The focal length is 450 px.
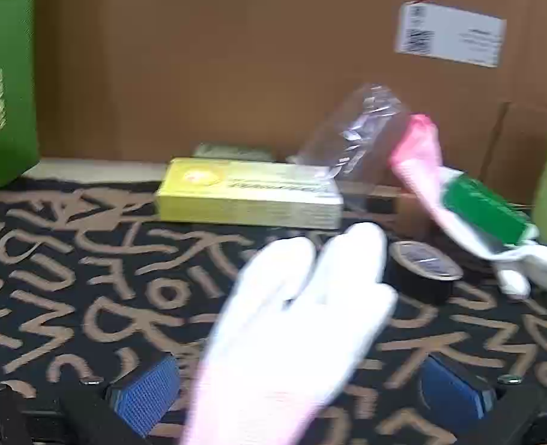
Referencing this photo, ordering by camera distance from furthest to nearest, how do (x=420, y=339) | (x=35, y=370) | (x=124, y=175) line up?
1. (x=124, y=175)
2. (x=420, y=339)
3. (x=35, y=370)

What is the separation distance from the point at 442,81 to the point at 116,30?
0.248 m

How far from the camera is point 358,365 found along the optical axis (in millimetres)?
206

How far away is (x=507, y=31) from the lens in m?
0.282

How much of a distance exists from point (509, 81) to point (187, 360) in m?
0.305

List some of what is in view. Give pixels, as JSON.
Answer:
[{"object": "pink cuff", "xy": [250, 428]}]

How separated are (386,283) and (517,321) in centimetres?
8.5

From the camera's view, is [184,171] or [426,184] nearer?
[426,184]

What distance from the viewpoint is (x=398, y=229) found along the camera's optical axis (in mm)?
296

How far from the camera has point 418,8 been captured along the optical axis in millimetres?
280

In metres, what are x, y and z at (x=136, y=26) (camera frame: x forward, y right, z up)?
(0.297, -0.102, 0.145)

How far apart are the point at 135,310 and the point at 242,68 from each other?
0.190 m

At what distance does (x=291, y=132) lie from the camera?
343 millimetres

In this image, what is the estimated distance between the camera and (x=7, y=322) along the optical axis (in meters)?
0.204

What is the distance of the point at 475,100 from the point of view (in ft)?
1.042

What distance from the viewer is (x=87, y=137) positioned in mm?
351

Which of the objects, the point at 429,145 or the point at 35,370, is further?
the point at 429,145

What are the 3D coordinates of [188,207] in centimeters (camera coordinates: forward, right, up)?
(28.2, -5.4, 1.0)
